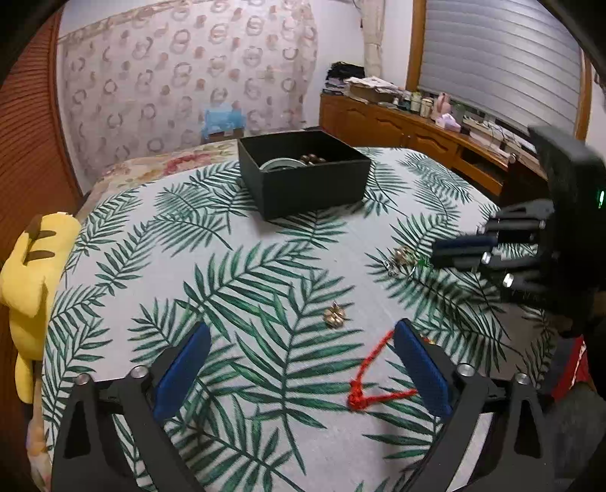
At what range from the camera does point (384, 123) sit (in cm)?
141.3

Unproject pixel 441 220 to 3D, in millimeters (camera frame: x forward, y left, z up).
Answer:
(261, -179, 48)

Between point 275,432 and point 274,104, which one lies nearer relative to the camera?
point 275,432

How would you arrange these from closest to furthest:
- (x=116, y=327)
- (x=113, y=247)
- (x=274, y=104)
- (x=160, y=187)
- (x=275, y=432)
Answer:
(x=275, y=432)
(x=116, y=327)
(x=113, y=247)
(x=160, y=187)
(x=274, y=104)

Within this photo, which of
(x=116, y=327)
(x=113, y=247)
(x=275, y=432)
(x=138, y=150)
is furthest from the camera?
(x=138, y=150)

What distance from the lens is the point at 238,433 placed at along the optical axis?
0.334ft

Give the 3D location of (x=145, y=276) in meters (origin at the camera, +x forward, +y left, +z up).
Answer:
(0.176, 0.143, -0.017)

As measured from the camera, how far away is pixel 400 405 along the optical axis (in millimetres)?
115

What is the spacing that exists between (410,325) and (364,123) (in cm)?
189.6

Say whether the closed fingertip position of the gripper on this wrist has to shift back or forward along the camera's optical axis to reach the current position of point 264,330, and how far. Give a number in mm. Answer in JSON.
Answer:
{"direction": "forward", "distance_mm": 22}

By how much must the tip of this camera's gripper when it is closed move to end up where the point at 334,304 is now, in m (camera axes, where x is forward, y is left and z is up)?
(0.032, -0.023, 0.001)

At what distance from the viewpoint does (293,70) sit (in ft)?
5.274

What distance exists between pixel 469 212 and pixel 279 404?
1.176 feet

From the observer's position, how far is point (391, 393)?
0.122m

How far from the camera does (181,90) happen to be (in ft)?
4.448

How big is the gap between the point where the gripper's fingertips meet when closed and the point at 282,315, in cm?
3.5

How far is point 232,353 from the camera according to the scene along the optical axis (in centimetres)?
13.8

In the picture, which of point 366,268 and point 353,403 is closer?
point 353,403

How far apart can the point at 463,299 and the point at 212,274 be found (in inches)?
8.87

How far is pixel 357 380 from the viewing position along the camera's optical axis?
12.8 cm

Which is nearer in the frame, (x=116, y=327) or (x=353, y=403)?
(x=353, y=403)

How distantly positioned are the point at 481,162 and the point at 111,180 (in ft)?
6.645

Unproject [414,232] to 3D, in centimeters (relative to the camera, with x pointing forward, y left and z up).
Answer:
(23.9, -12.5, 2.8)

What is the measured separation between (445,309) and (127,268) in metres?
0.295

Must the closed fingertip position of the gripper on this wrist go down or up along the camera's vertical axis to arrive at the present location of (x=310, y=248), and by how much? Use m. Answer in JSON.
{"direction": "up", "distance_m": 0.043}

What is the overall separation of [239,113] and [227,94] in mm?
219

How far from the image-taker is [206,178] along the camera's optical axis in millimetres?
305
